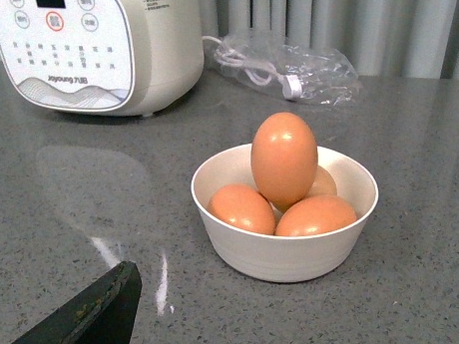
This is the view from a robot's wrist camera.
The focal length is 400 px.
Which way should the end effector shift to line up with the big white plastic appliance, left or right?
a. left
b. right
a

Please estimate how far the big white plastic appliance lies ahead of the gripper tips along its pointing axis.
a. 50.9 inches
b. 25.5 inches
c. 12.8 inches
c

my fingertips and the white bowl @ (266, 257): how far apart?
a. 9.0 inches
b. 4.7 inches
b

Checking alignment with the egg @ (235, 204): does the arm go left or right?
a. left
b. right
a

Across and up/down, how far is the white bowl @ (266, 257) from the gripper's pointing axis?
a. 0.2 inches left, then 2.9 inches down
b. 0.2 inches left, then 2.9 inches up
a

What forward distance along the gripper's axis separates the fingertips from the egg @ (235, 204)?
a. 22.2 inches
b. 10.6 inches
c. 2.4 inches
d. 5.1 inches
d

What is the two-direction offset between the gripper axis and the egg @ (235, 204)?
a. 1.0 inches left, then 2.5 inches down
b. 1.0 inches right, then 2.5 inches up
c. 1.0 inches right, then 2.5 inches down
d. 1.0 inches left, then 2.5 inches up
a

